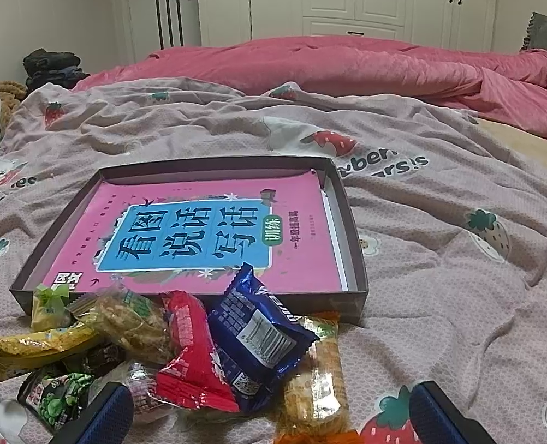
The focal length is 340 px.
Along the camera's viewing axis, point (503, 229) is 29.8 cm out.
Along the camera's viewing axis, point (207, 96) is 66.5 cm out.
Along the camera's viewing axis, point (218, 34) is 236.9 cm out.
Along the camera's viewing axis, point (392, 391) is 18.0 cm out.
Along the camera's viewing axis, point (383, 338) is 21.6 cm out.
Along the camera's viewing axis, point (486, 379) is 18.1 cm out.
